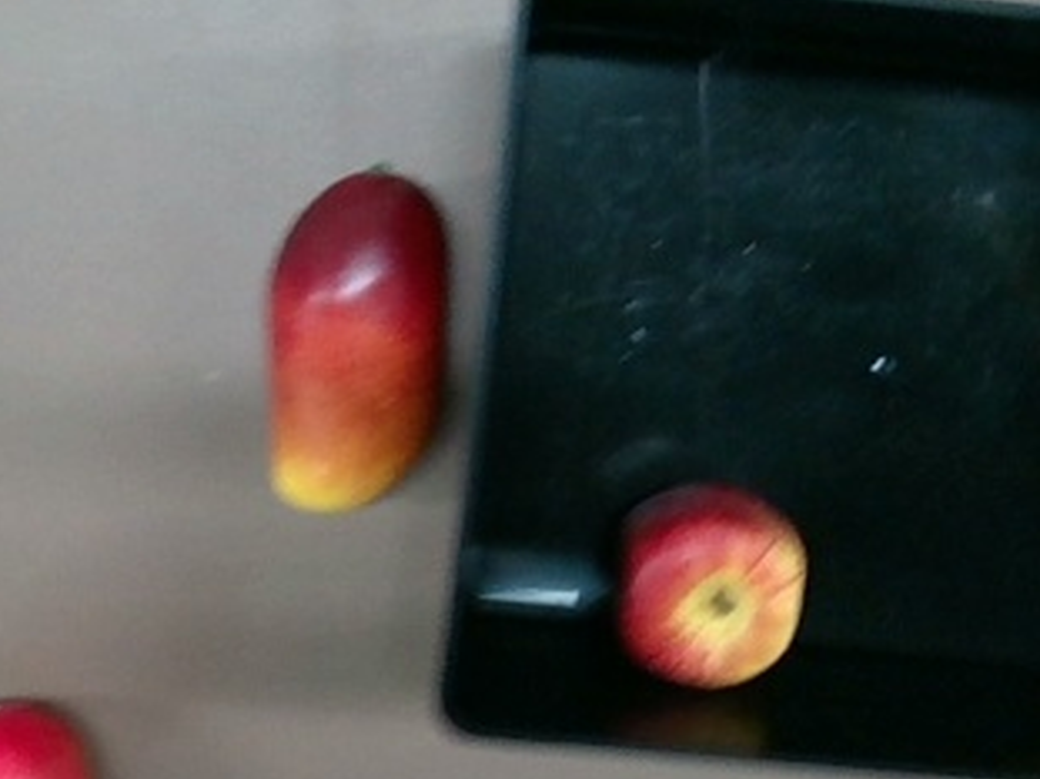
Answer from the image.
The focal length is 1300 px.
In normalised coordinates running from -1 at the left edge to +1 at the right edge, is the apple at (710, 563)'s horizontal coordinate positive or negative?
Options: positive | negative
positive
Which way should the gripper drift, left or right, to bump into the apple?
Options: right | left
right
